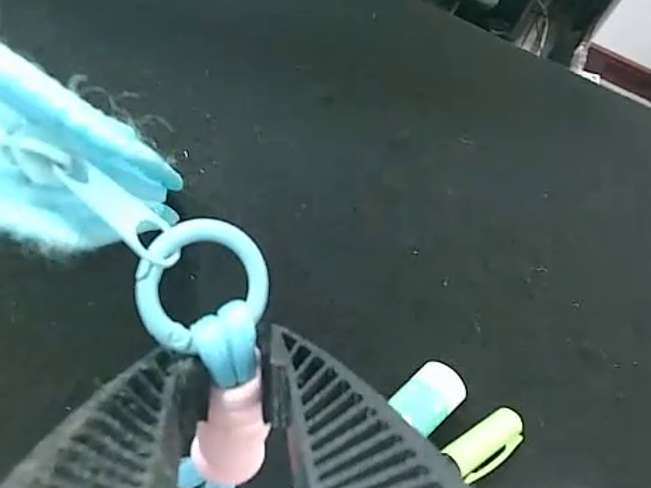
Prompt: Let me know the depth of the yellow-green highlighter. [centimetres] Digits only.
Response: 24.4

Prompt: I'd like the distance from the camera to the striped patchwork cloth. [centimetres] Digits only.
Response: Not in view

Prompt: I need to know which of the spot at (17, 334) and the spot at (602, 230) is farther from the camera.
Response: spot at (602, 230)

Prompt: Find the white-capped teal marker. Give the pixel, then the depth in centimetres.
Response: (426, 393), 23.9 centimeters

Prompt: From this vantage point, how far off is the spot at (17, 323), in centimetres? Digits only.
Response: 23.3

